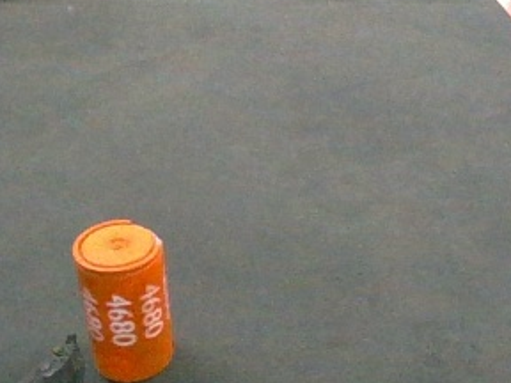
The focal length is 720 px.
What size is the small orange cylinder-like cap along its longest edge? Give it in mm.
about 90 mm
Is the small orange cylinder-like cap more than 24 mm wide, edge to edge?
yep
